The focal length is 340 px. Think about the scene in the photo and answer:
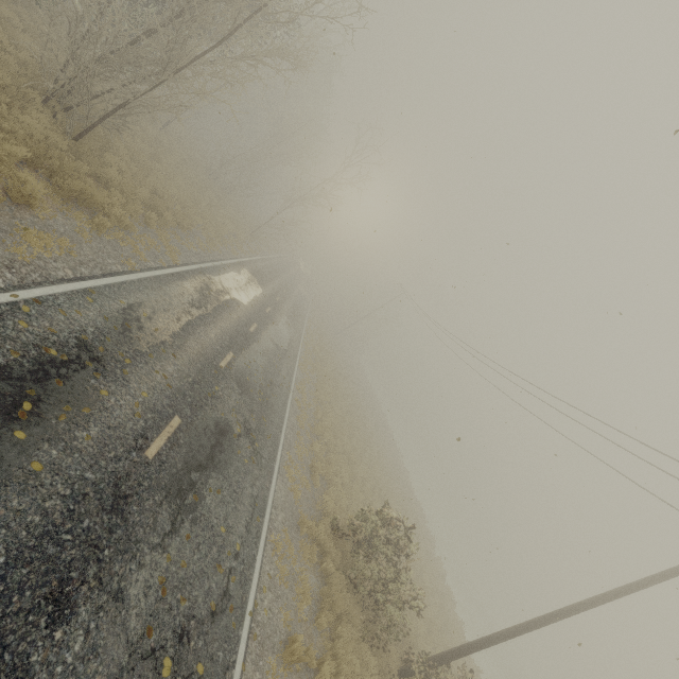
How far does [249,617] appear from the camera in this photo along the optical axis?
21.9 ft

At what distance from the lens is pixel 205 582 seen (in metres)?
6.11

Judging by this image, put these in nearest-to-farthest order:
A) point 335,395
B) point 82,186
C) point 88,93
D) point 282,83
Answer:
1. point 82,186
2. point 88,93
3. point 335,395
4. point 282,83

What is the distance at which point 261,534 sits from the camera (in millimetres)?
8469

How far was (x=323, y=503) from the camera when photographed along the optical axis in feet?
43.8

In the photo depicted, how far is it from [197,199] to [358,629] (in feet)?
73.5

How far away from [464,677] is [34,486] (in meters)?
12.3

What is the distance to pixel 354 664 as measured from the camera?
29.8ft

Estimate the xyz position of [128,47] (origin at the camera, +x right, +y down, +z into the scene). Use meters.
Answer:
(-6.46, -8.96, 10.41)

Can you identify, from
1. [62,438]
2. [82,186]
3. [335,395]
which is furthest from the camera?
[335,395]

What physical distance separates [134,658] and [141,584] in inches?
33.4

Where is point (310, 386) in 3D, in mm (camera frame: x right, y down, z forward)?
(-1849, 2992, 21516)

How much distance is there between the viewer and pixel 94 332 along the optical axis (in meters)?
7.10

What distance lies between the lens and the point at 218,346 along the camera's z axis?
1193cm

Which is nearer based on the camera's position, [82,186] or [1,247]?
[1,247]

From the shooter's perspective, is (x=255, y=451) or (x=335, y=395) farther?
(x=335, y=395)

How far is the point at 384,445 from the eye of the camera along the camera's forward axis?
3416 centimetres

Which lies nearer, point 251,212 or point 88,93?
point 88,93

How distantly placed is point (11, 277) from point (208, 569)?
21.4 feet
